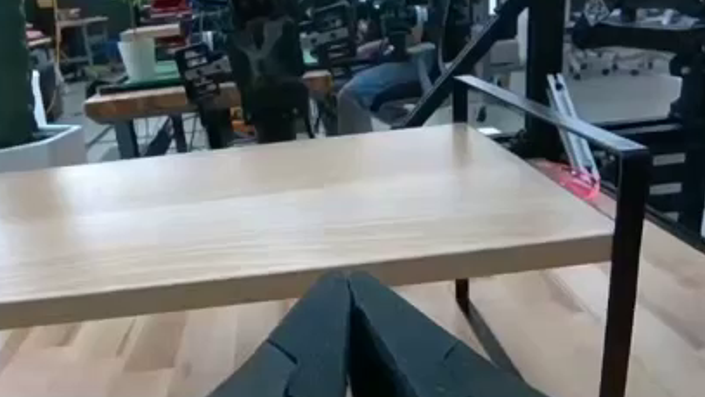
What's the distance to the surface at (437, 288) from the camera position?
The camera is 48 centimetres from the surface at (437, 288).

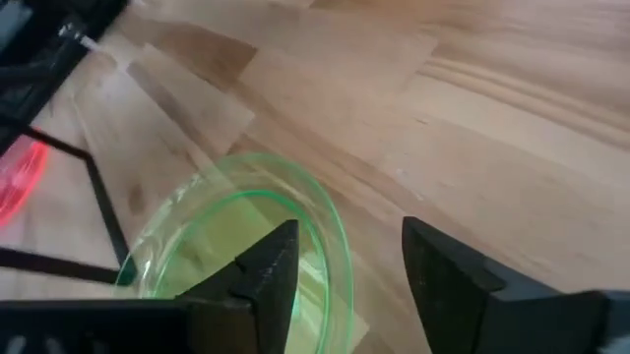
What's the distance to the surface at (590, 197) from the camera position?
The camera is 10 centimetres from the surface at (590, 197).

